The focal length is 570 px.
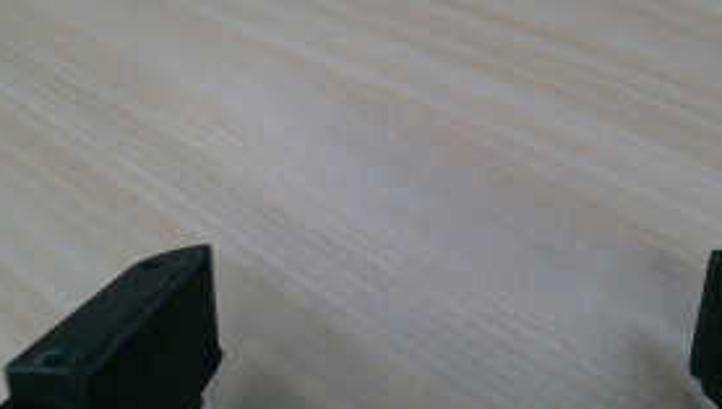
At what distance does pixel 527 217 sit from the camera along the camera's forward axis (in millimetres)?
120

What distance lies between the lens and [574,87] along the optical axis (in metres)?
0.137

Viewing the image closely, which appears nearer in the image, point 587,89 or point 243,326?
point 243,326

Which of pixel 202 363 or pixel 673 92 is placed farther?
pixel 673 92

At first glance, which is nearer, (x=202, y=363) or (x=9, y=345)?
(x=202, y=363)

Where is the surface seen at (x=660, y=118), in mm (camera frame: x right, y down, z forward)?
(71, -20, 131)

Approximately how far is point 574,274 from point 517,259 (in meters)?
0.012

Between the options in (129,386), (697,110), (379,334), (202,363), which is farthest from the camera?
(697,110)

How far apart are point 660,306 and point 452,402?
0.046 metres

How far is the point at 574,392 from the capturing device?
101mm

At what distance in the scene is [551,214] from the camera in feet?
0.393

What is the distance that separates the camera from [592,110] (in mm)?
133

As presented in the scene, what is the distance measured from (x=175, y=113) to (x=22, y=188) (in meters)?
0.038

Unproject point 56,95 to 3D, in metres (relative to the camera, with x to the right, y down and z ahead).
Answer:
(-0.077, -0.028, 0.149)

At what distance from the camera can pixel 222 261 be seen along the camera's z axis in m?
0.121

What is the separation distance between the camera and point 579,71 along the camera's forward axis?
0.459 feet

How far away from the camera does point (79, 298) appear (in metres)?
0.119

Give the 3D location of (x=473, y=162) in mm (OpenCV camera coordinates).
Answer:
(26, -9, 128)

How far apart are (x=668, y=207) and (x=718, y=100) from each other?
0.035 m

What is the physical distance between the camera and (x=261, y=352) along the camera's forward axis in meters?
0.110

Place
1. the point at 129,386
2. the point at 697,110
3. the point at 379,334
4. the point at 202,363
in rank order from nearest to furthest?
the point at 129,386
the point at 202,363
the point at 379,334
the point at 697,110

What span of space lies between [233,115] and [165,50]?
3.1cm

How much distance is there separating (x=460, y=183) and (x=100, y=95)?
9.3 cm
